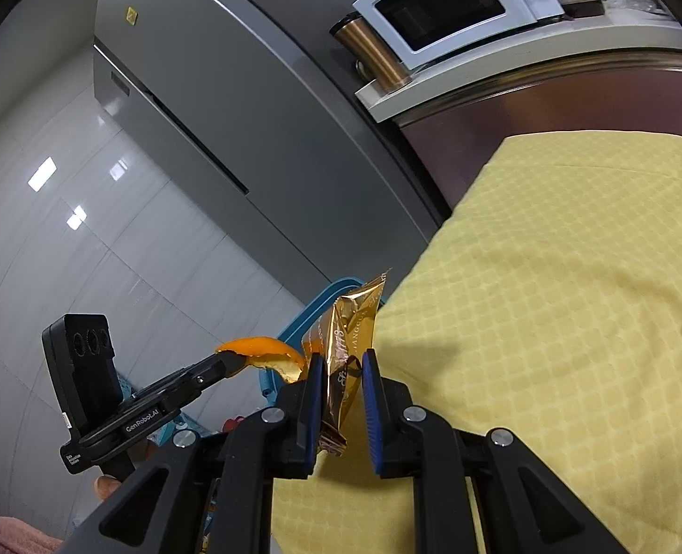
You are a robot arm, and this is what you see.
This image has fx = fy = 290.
**In this picture, how far from the camera is the crinkled gold foil wrapper at x=352, y=331?**
12.3 centimeters

**Give me the range from the camera to the yellow quilted tablecloth at x=549, y=294.**
13.7 centimeters

**Depth ordering question: point x=162, y=451 in front of point x=320, y=261 relative to the camera? True or false?**
true

